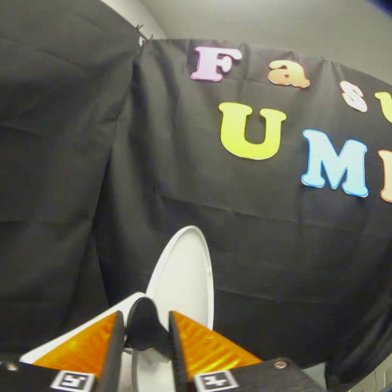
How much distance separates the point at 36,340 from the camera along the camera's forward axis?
2.032ft

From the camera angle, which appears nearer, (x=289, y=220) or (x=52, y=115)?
(x=52, y=115)

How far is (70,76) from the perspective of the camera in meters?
0.786

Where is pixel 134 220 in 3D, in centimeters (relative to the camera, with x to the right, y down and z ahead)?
(-28.2, 12.9, 104.2)

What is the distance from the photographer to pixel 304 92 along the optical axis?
3.708ft

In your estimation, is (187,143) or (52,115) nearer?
(52,115)

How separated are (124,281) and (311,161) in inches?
44.36

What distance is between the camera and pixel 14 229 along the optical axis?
616 millimetres

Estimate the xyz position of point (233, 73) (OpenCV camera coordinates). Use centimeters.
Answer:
(25.9, -83.4, 122.0)

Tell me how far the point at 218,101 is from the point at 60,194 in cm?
94.9

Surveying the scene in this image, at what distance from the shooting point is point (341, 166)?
100.8 centimetres

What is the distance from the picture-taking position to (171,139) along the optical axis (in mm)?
1127

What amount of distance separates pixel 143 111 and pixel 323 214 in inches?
40.94

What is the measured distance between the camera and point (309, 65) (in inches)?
45.96

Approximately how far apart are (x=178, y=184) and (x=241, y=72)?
2.882 ft

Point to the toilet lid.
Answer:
(185,274)

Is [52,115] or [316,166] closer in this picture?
[52,115]

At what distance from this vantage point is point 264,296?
3.155 feet
